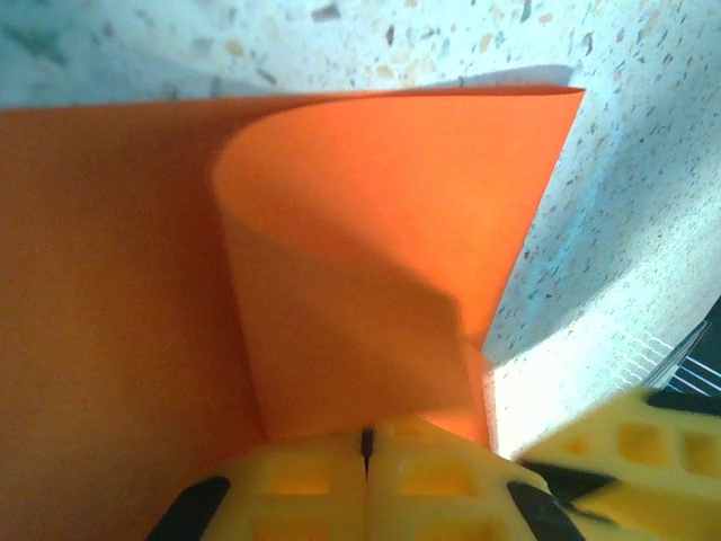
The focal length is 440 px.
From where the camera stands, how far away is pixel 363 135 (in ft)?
0.18

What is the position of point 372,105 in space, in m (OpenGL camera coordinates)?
(0.001, 0.020, -0.053)

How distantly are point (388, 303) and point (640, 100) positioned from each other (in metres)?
0.08

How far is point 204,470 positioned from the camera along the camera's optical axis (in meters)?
0.07

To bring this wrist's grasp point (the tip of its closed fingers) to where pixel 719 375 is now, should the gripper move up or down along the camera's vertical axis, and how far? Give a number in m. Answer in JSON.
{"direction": "down", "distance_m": 0.107}

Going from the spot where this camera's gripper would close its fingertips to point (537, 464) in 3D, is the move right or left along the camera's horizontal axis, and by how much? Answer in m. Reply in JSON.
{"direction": "right", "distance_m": 0.042}

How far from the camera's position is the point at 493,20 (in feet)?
0.20

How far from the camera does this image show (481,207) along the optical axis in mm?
78

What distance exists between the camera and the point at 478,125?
0.214 ft

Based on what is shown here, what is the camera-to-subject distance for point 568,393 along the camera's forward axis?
8.79 inches

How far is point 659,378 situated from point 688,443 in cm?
50.9

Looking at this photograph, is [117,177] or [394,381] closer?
[117,177]

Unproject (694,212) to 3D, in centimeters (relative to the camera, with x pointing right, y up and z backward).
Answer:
(15.2, 2.6, -19.8)

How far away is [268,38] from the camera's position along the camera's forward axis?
0.04m

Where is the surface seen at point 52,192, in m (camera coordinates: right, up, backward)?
(-0.026, 0.007, -0.037)

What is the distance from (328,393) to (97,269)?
0.140 ft

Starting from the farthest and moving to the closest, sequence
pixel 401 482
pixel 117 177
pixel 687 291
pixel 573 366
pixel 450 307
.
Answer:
pixel 687 291, pixel 573 366, pixel 450 307, pixel 401 482, pixel 117 177

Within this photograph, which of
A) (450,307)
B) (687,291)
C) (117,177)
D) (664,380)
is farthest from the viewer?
(664,380)

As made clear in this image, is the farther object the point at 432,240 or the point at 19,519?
the point at 432,240

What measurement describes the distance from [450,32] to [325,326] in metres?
0.04

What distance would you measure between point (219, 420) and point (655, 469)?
3.78 inches

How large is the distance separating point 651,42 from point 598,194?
0.04 metres

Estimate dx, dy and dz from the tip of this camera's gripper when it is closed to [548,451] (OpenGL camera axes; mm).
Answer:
(44, -10, -13)

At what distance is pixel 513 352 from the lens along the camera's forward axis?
0.14 meters

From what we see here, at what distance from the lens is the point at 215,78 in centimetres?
4.1

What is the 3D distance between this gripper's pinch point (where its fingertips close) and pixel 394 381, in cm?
1.7

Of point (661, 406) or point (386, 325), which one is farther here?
point (661, 406)
